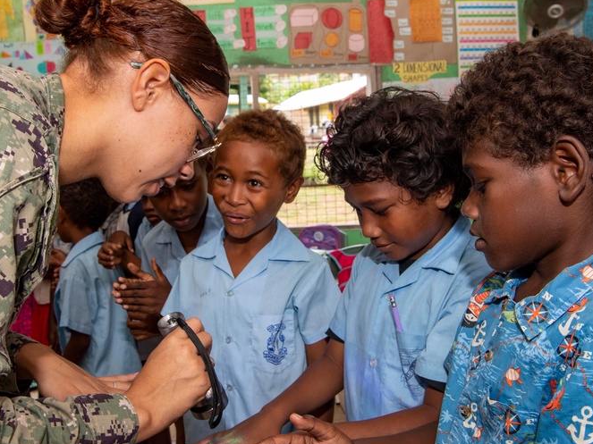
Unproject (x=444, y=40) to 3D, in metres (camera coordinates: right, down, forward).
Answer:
(1.54, -1.89, 5.87)

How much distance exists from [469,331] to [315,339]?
0.82m

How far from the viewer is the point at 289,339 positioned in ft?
6.91

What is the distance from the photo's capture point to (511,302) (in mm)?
1257

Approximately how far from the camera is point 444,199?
5.56 ft

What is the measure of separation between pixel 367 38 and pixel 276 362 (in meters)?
4.48

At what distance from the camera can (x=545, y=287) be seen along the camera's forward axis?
1162 mm

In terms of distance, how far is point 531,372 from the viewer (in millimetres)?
1097

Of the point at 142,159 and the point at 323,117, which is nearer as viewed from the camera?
the point at 142,159

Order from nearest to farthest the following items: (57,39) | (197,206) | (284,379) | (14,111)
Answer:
(14,111)
(284,379)
(197,206)
(57,39)

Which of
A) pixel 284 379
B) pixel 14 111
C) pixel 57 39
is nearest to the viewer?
pixel 14 111

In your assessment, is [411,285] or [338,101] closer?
[411,285]

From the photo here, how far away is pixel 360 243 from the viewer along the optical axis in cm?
599

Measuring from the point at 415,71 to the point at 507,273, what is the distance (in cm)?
482

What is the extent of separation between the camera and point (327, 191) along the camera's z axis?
233 inches

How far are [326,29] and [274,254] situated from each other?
13.6 feet

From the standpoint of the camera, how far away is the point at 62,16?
4.47 ft

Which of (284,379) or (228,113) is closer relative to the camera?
(284,379)

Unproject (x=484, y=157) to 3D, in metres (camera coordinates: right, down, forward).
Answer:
(0.42, -0.14, 1.26)

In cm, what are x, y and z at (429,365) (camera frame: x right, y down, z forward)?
(35, 38, 150)

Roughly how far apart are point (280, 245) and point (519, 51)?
1.22 meters

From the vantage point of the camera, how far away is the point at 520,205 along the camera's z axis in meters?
1.21

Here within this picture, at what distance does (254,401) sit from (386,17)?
4779 millimetres
